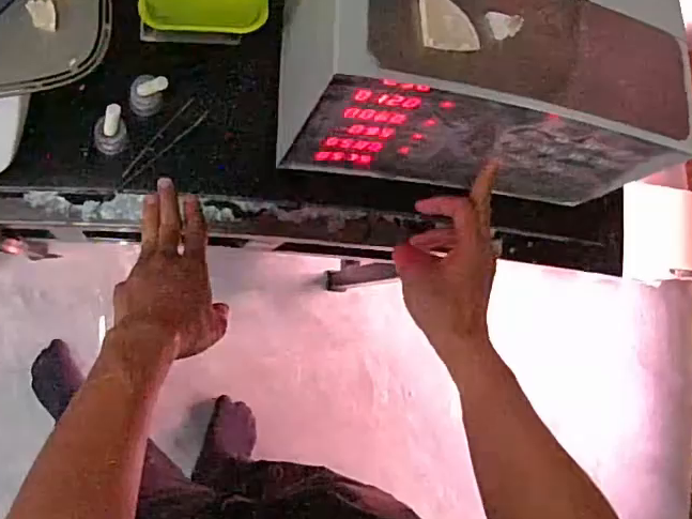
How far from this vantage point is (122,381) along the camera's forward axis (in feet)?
1.330

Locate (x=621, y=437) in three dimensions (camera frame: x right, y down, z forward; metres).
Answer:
(0.727, 0.435, 1.564)

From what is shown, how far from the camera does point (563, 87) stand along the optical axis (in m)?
0.459

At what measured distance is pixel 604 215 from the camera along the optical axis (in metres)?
0.705

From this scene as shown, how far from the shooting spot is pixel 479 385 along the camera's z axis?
0.496 m

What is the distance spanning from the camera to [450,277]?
1.743 feet

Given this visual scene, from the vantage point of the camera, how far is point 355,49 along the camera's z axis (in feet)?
1.383

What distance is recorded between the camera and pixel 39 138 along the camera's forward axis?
0.563 meters

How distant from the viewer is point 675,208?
61.86 inches

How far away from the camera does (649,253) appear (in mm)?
1548
